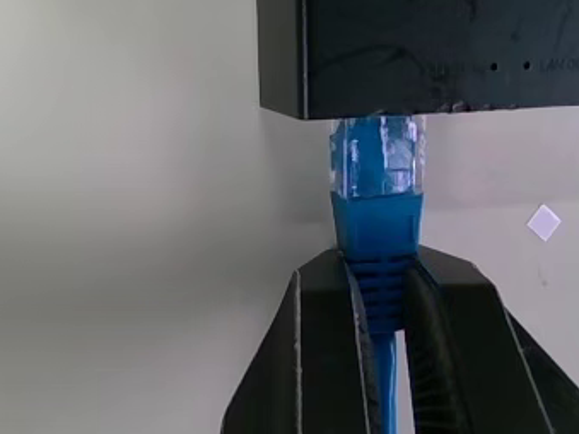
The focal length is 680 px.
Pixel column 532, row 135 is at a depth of 11.2 centimeters.
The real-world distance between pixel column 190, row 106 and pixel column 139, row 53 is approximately 1.0 centimeters.
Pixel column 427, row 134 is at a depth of 10.5 centimeters.
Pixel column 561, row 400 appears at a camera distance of 6.6 centimeters.
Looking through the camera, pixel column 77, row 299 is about 9.7 centimeters away.
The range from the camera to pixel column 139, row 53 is 9.0 centimeters.
